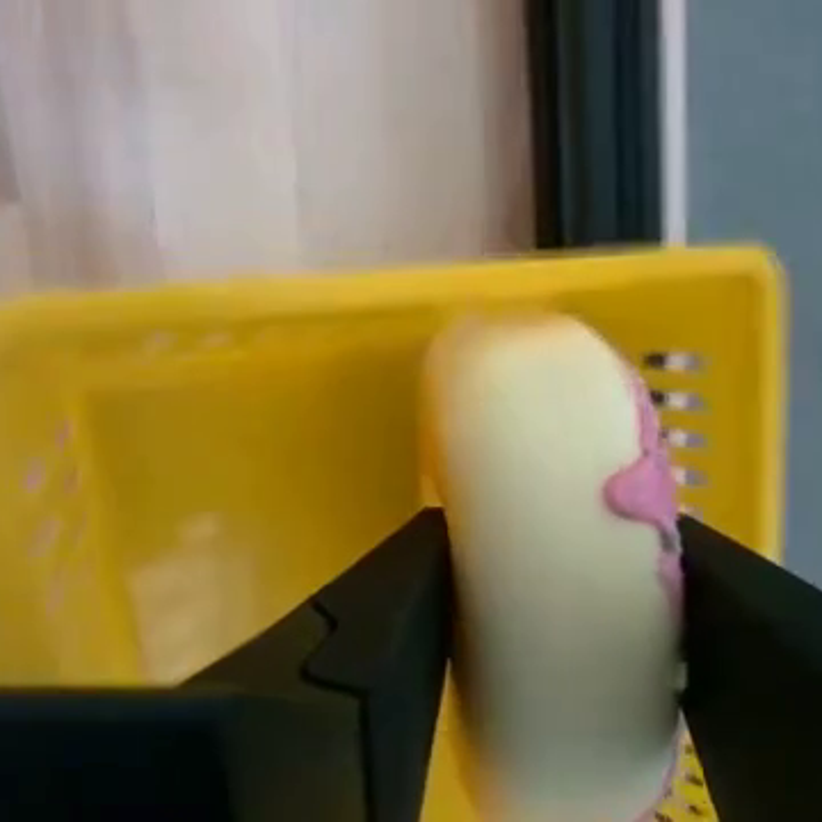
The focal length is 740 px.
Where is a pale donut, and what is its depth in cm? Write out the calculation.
Pixel: (533, 409)
Edges: (457, 582), (674, 553)
Span in the image = sqrt((674 - 457)^2 + (582 - 553)^2) = 219 px
True span ≈ 2.6 cm
Distance from the camera = focal length * true span / span in the image = 740 * 2.6 / 219 = 8.8 cm
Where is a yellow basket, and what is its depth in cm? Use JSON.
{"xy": [176, 432], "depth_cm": 12.8}
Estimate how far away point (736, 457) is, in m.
0.13
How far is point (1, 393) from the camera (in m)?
0.07
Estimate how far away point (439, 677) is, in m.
0.09
